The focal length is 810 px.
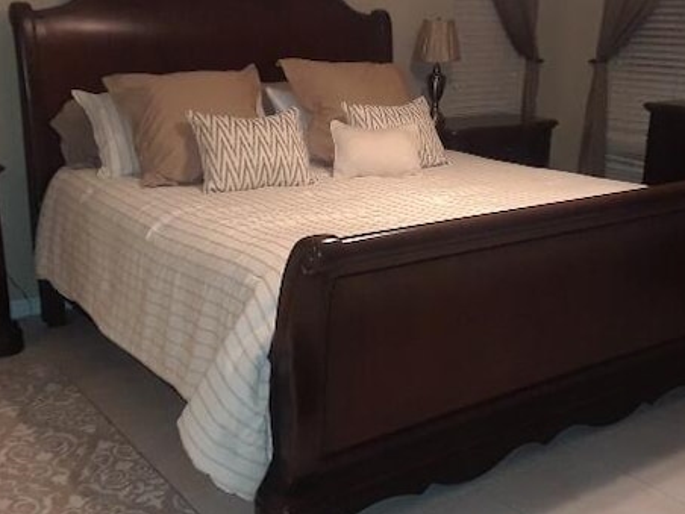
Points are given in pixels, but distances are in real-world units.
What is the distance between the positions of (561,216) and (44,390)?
1987 mm

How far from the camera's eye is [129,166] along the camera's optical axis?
3262 millimetres

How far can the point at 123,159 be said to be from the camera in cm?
325

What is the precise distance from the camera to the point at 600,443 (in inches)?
105

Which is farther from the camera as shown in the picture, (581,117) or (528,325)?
(581,117)

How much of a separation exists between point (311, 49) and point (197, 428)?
2571 millimetres

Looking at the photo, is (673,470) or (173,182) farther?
(173,182)

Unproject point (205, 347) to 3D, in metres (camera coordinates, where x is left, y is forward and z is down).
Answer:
(0.37, 2.15, 0.24)

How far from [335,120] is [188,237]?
1.26 meters

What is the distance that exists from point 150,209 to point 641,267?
1.63 m

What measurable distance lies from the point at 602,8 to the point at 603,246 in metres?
3.13

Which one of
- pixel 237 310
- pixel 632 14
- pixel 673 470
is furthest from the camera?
pixel 632 14

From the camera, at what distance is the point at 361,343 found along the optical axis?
1.99 meters

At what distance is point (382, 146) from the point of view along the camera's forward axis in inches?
132

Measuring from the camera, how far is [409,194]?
297cm

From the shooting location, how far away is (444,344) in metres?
2.16

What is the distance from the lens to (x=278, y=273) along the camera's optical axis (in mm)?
2038

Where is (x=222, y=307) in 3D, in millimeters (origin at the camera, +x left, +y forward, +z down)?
(316, 2121, 132)

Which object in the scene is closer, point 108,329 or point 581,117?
point 108,329

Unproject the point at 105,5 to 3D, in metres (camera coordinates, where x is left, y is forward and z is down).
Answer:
(1.03, 3.53, -1.09)

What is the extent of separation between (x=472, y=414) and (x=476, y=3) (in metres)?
3.34

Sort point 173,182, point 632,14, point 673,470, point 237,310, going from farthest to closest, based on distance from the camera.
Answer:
point 632,14 > point 173,182 > point 673,470 > point 237,310

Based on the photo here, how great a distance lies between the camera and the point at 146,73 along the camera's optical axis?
3607 mm
